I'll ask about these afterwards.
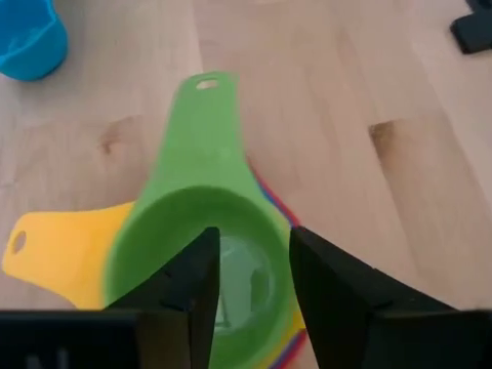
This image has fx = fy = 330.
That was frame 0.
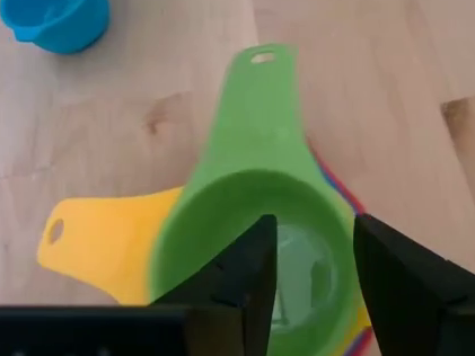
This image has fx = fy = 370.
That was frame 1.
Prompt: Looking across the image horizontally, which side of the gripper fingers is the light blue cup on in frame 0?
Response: Left

